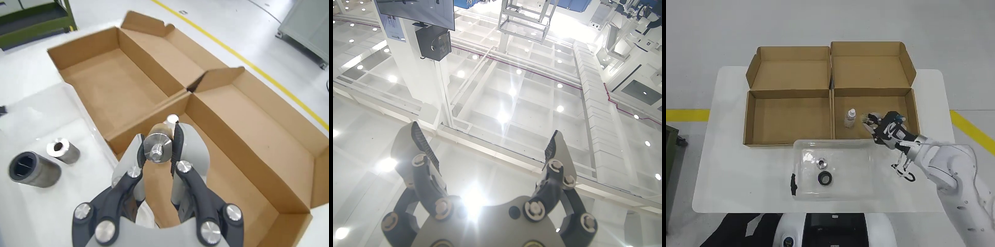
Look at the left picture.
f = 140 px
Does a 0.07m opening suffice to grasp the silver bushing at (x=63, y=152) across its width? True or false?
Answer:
true
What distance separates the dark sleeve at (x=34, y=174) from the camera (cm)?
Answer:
21.5cm
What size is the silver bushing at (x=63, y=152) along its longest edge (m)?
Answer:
0.059m
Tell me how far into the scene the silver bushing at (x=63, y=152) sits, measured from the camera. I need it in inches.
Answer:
9.9in
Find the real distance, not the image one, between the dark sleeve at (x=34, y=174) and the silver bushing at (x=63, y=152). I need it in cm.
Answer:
5.2cm
